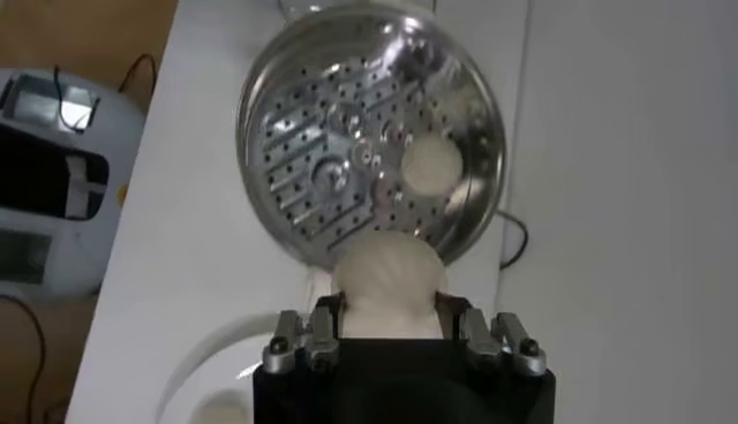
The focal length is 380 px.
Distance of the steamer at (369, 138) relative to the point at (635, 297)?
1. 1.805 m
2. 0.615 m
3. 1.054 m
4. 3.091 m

2

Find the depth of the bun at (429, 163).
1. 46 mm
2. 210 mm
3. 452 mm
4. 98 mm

3

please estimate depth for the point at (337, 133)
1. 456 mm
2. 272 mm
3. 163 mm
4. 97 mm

1

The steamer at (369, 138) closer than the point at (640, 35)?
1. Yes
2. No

1

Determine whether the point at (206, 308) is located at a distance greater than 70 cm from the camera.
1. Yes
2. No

2

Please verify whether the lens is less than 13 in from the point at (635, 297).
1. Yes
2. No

2

